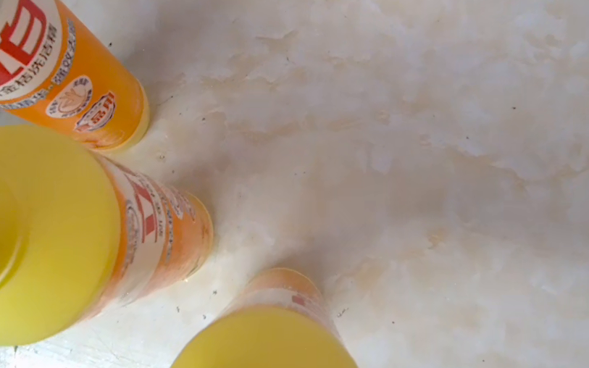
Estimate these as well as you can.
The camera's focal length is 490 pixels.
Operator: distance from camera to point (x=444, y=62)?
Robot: Point (x=444, y=62) has a depth from the camera of 331 mm.
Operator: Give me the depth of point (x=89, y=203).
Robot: The distance between the camera and point (x=89, y=203) comes out to 119 mm.
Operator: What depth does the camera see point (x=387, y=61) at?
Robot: The camera is separated from point (x=387, y=61) by 331 mm.
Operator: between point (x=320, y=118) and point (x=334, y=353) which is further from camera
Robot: Between point (x=320, y=118) and point (x=334, y=353), the object deeper in the scene is point (x=320, y=118).
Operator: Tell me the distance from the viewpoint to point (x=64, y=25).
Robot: In this image, the depth of point (x=64, y=25) is roughly 192 mm.
